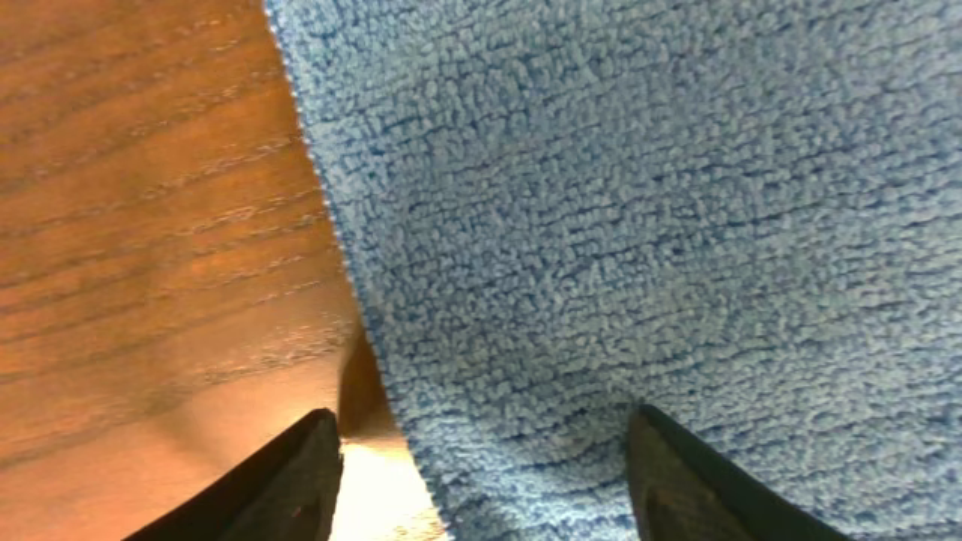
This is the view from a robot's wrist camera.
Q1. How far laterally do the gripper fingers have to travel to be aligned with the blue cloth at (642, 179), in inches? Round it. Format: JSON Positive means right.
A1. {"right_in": 1}

